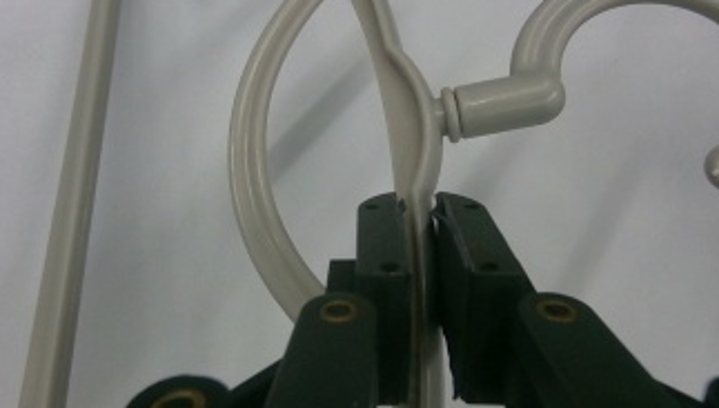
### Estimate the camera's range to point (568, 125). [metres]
Depth: 0.226 metres.

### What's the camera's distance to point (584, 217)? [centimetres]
That's 21.2 centimetres.

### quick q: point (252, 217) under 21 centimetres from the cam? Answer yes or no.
yes

